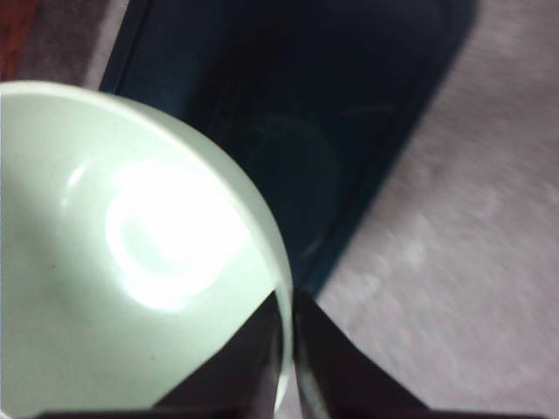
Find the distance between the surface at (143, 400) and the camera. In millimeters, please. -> Approximately 155 mm.
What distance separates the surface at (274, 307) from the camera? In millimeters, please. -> Looks like 110 mm.
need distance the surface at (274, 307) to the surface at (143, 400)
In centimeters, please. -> It comes to 8.4 cm.
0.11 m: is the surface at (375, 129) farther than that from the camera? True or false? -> True.
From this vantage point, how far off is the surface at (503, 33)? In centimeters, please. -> 18.6 cm from the camera.
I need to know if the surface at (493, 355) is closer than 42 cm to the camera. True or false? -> True.
